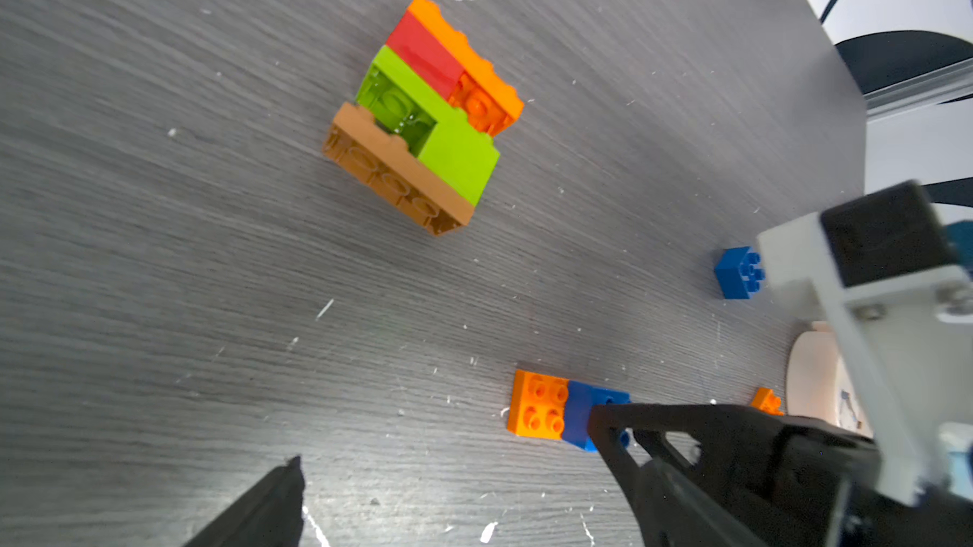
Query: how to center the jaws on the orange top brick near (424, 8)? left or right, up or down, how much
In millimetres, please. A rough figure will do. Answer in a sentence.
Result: The horizontal and vertical correction to target the orange top brick near (424, 8) is 16 millimetres to the left and 116 millimetres up.
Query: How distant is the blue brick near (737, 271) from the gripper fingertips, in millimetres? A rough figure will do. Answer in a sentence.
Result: The distance from the fingertips to the blue brick near (737, 271) is 317 millimetres.
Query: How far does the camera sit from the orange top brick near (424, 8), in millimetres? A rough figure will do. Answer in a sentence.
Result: By my estimate, the orange top brick near (424, 8) is 151 millimetres from the camera.
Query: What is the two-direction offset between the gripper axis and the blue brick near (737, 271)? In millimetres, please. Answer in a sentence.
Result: To line the gripper up with the blue brick near (737, 271) in its own frame, it should move 232 millimetres to the right and 40 millimetres down.
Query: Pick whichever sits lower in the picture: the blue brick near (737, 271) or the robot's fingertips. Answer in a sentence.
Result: The robot's fingertips are lower in the picture.
